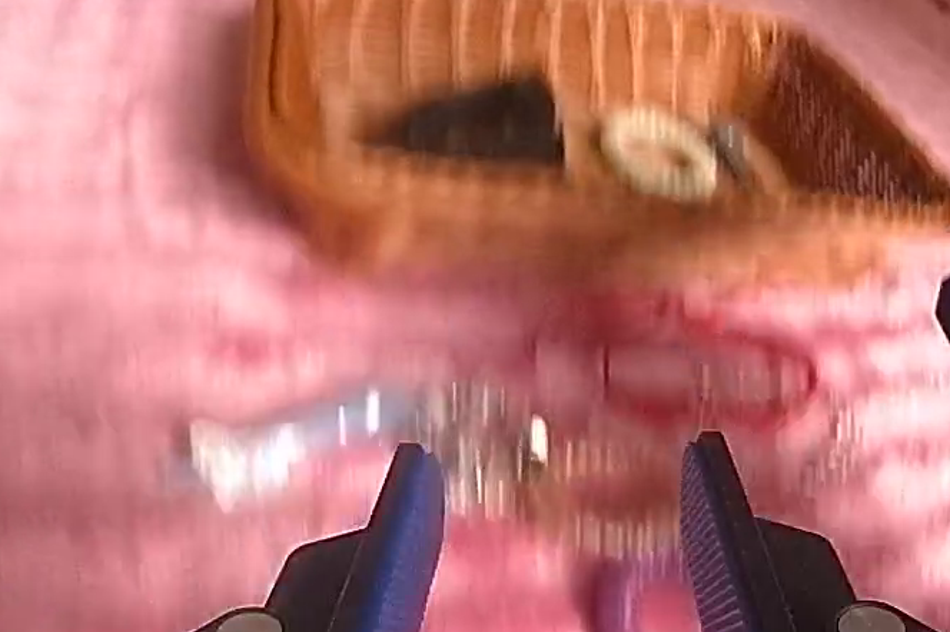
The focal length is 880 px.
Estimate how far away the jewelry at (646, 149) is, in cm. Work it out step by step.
True span ≈ 5.7 cm
Edge pixels: (598, 135), (718, 171)
Apparent span = √((718 - 598)² + (171 - 135)²) = 125 px
Depth = focal length × true span / apparent span = 880 × 5.7 / 125 = 40.1 cm
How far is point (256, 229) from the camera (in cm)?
31.0
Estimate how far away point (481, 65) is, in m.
0.425
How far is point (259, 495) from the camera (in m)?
0.222
